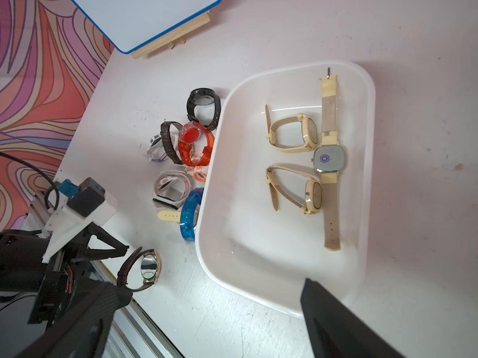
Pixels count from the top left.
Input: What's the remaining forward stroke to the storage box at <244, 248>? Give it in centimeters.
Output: roughly 14.3 cm
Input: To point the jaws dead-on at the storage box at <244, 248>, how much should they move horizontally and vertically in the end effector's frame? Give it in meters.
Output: 0.043 m right; 0.113 m down
